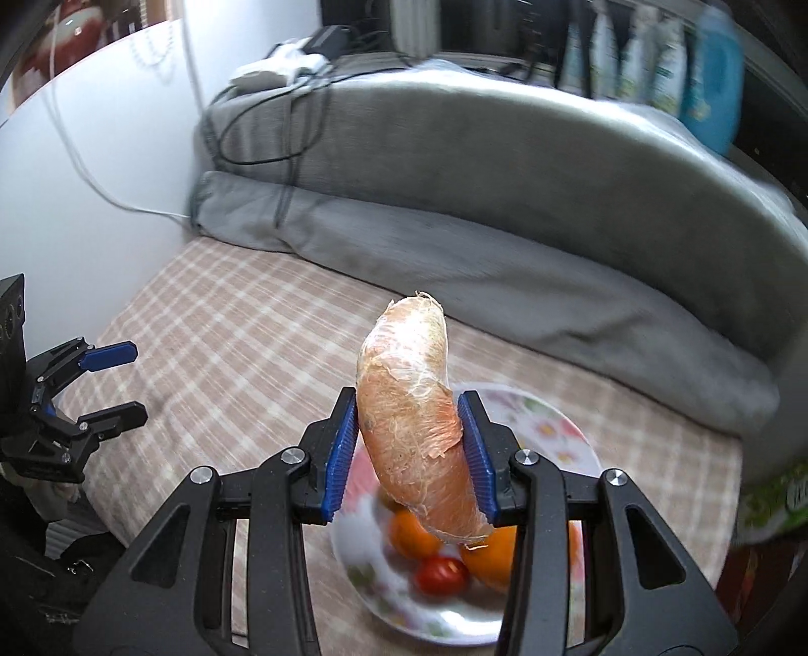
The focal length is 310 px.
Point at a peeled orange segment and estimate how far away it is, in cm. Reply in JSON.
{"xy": [410, 427], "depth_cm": 10.1}
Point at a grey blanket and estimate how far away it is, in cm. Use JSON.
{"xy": [559, 304], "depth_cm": 24.1}
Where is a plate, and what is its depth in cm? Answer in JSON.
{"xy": [540, 429], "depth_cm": 19.4}
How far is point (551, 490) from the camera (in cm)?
6.1
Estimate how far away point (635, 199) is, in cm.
17.6
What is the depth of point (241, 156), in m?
0.38
